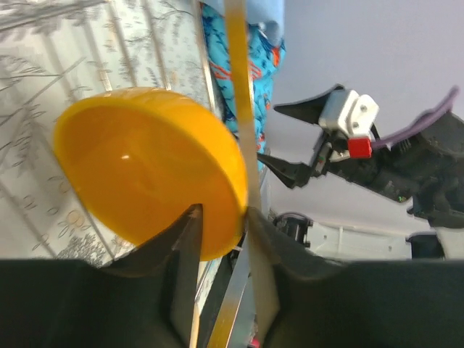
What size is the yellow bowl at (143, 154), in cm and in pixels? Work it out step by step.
True span ≈ 10.2 cm
Opposite edges: (54, 145), (247, 189)
Apparent span = √((247 − 54)² + (189 − 145)²) = 198 px
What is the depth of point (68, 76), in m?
0.189
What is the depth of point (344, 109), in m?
0.270
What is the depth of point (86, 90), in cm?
20.4
